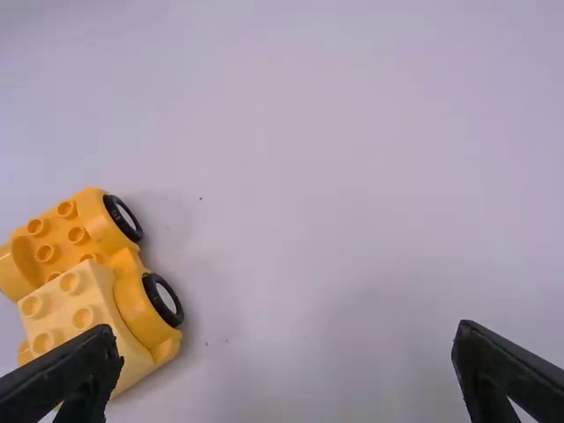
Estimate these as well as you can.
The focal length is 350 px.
range offset the spot at (228, 102) behind the spot at (404, 246): 1.7in
depth reading for the spot at (94, 212): 6.1in
camera range to the spot at (137, 49): 9.3in
